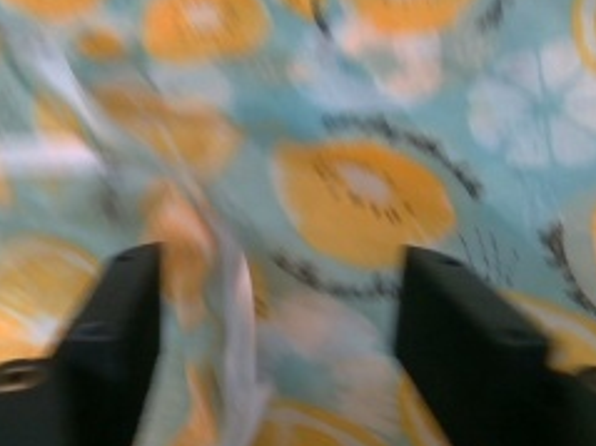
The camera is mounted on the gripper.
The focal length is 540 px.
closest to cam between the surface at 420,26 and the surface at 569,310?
the surface at 569,310
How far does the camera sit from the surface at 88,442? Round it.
about 3 in
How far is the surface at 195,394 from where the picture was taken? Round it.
about 4 in
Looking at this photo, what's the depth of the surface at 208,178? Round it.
about 6 in
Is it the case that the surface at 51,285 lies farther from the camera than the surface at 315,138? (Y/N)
N
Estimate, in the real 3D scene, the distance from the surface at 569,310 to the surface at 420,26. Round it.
about 4 in
